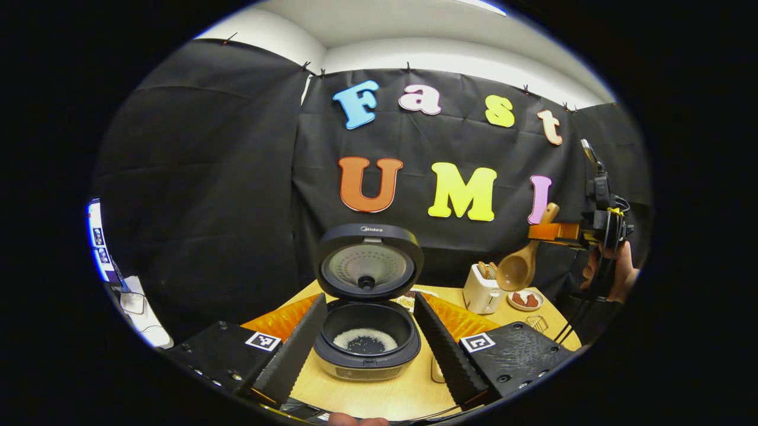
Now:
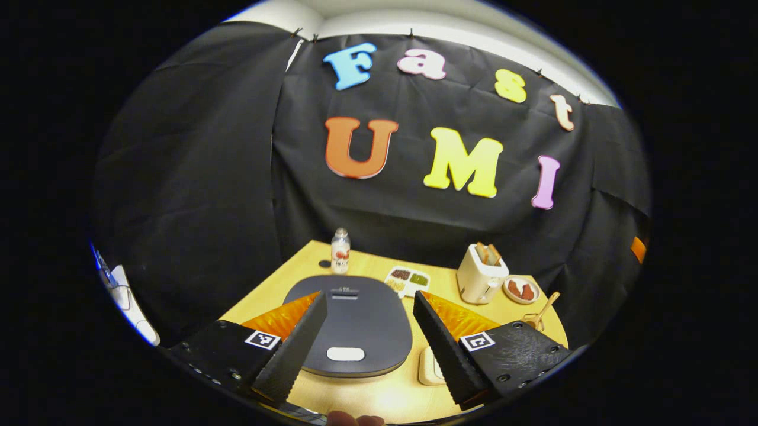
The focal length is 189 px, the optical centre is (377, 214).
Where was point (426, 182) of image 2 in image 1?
[430, 213]
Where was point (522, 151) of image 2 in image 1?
[514, 175]
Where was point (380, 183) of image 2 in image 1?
[389, 216]
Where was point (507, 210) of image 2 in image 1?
[505, 230]
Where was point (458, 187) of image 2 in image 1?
[459, 214]
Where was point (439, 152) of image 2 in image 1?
[440, 185]
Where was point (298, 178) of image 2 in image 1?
[316, 212]
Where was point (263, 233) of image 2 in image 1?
[282, 261]
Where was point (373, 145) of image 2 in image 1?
[382, 183]
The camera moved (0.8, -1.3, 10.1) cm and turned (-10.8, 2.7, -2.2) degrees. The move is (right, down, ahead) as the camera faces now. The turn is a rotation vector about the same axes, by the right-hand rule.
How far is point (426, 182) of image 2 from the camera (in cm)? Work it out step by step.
In image 1: (430, 213)
Lens distortion: small
Corrected for the turn = (430, 213) rotated by (10.8, -2.7, 2.2) degrees = (422, 179)
Parallax in x = 422 − 426 = -4 px, too small to triangulate
Depth by eye ≈ 77.6 cm
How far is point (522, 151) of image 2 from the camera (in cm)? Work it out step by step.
In image 1: (514, 175)
Lens distortion: too large to triangulate
Depth by eye ≈ 65.4 cm
